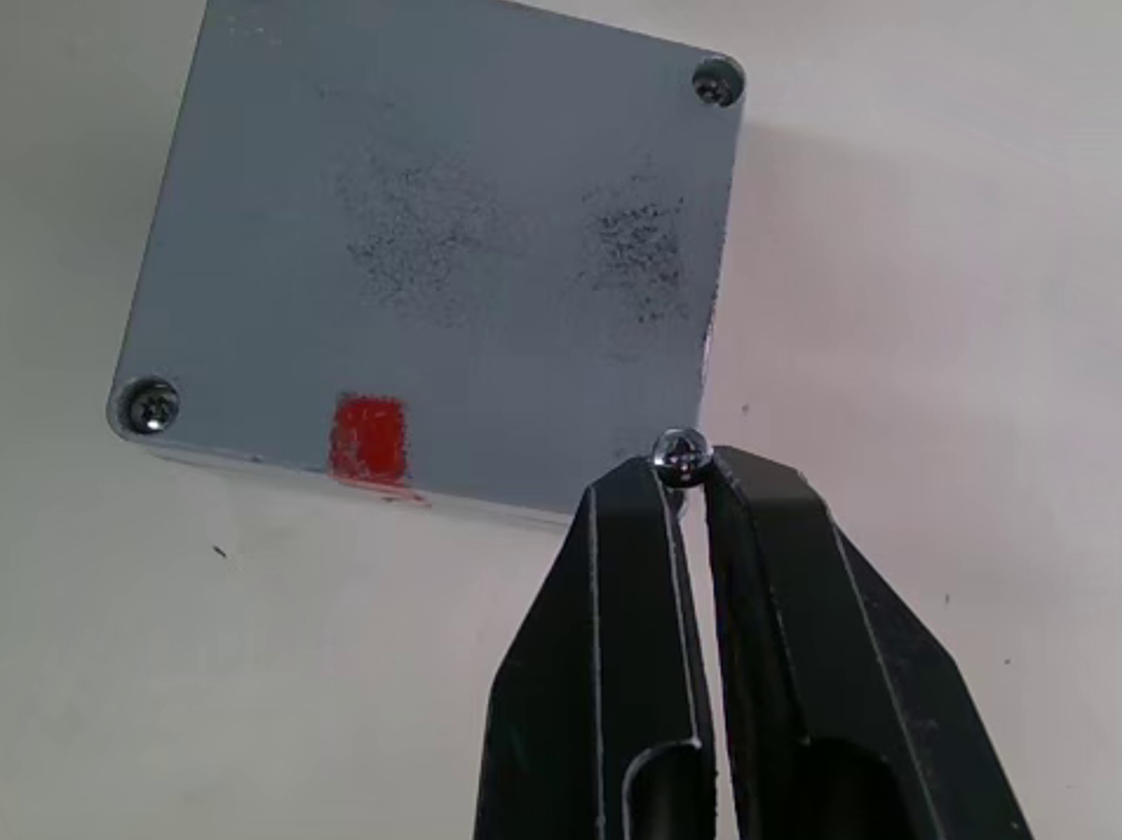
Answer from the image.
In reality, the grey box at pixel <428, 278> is 77 mm wide.
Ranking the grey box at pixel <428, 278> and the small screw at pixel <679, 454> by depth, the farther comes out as the grey box.
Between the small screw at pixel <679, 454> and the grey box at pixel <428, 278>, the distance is 47 mm.
